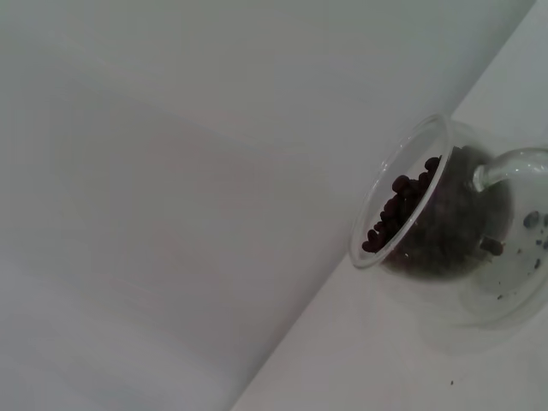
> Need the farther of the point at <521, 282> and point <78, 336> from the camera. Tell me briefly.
Point <78, 336>, I'd say.
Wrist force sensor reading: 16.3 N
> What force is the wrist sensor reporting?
The wrist sensor is reporting 16.3 N.
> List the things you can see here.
clear container, dark brown pieces, white surface, grey wall
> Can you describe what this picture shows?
A clear cup-like container with a handle, holding small dark brown pieces, sits on a white surface beside a plain pale grey wall, and the view is tilted.
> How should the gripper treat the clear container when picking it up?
Grip it gently and keep it level, since it looks breakable and its contents could spill.
